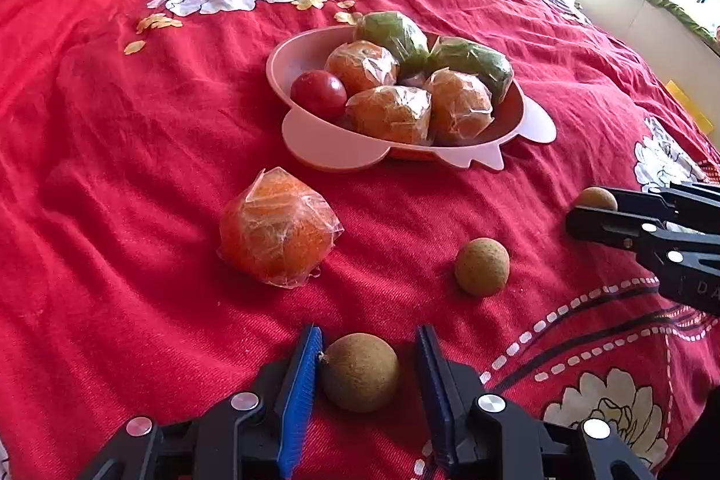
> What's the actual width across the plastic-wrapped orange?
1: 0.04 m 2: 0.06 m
1: 0.04 m
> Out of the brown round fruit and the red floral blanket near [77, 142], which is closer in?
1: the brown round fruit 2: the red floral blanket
1: the brown round fruit
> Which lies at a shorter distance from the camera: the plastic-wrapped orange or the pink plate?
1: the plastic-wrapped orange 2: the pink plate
1: the plastic-wrapped orange
